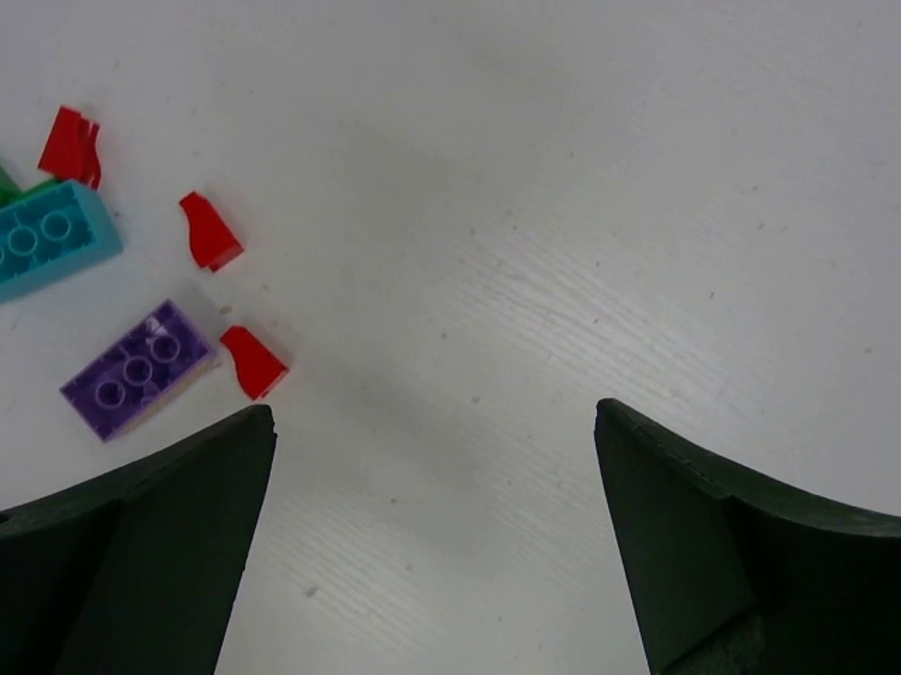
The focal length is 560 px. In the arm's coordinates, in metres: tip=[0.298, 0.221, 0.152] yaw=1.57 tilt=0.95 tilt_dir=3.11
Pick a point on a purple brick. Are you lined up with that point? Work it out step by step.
Purple brick: pixel (138, 373)
Where the gripper would land, going straight down: (433, 399)
Error right in the image: about -0.133 m
Error up in the image: about 0.013 m
Image right, in the arm's axes = (cos(yaw), sin(yaw)) = (cos(1.57), sin(1.57)) = (0.001, 1.000)
Image up, in the arm's axes = (-sin(yaw), cos(yaw)) = (-1.000, 0.001)
Move = error right * image right + error up * image up = -0.133 * (0.001, 1.000) + 0.013 * (-1.000, 0.001) = (-0.013, -0.133) m
Target = tip + move = (0.298, 0.221) + (-0.013, -0.133) = (0.285, 0.088) m
Length of the move = sqrt((-0.013)^2 + (-0.133)^2) = 0.134 m
Lined up (within 0.02 m)? 0.134 >= 0.02, so no
